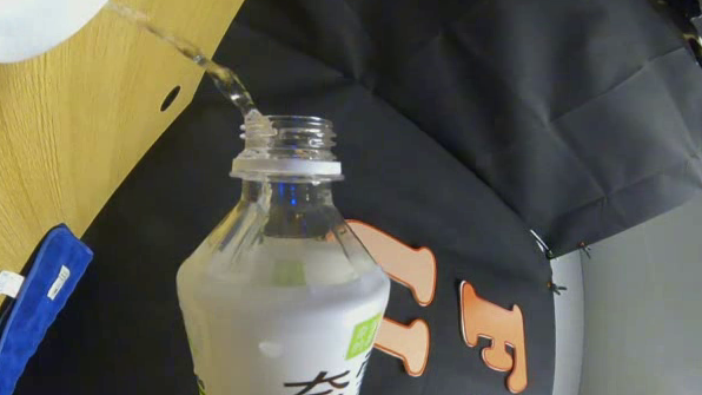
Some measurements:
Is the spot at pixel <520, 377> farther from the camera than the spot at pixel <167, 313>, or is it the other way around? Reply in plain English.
Between the spot at pixel <167, 313> and the spot at pixel <520, 377>, the one that lies farther from the camera is the spot at pixel <520, 377>.
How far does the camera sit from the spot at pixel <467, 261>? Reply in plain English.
From where the picture was taken, the spot at pixel <467, 261> is about 913 millimetres away.
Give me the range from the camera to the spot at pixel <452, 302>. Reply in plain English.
In this image, the depth of the spot at pixel <452, 302> is roughly 808 millimetres.
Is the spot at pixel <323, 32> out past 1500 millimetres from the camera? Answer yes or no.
no
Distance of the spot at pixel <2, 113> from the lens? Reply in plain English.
In camera coordinates, the spot at pixel <2, 113> has a depth of 151 millimetres.
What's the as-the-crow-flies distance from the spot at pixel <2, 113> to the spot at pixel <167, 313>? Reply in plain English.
Measured in 3D, the distance from the spot at pixel <2, 113> to the spot at pixel <167, 313> is 388 millimetres.
